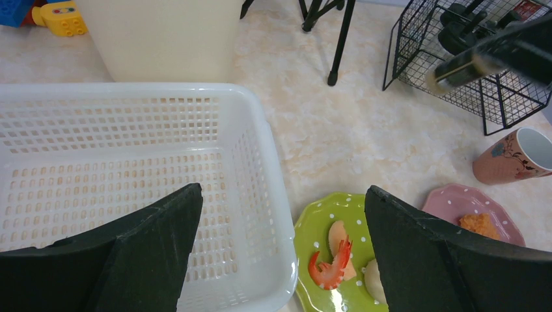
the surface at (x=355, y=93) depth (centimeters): 56
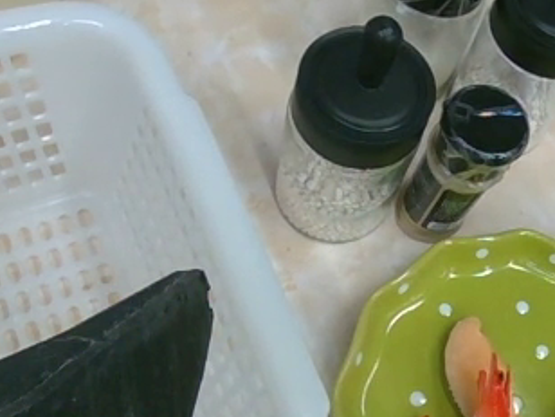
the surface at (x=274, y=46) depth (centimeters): 48
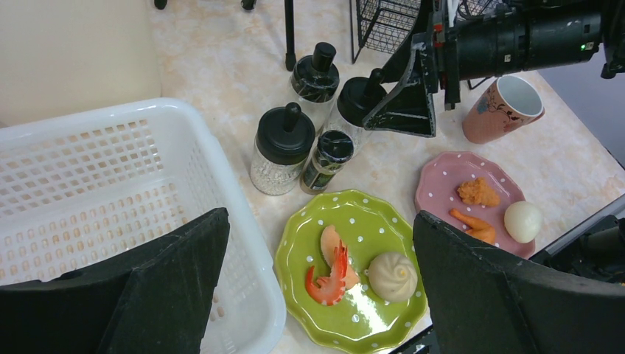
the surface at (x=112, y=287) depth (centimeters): 7
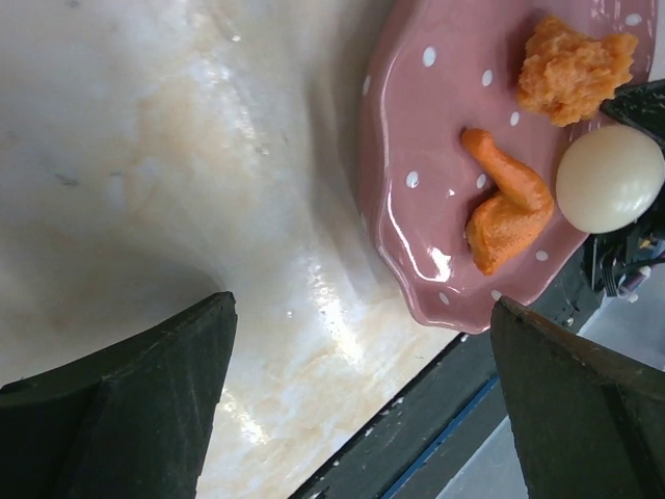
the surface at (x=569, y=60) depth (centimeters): 17
